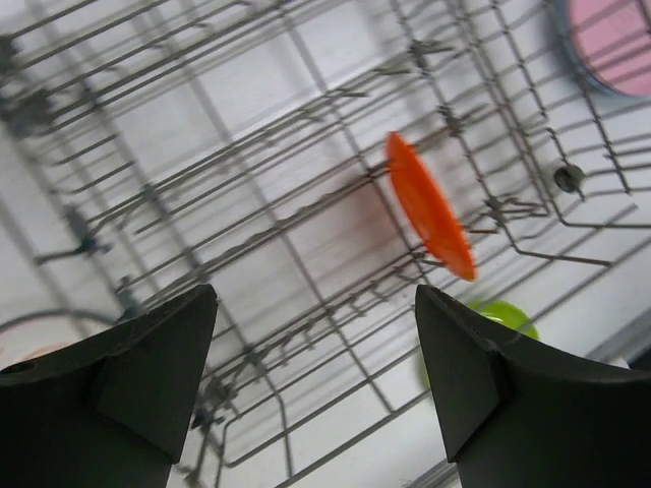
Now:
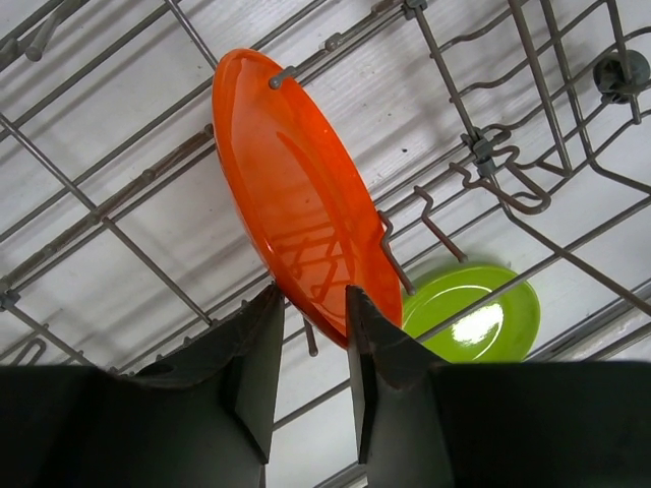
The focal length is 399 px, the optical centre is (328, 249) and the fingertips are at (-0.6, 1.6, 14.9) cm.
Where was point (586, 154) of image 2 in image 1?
[557, 214]
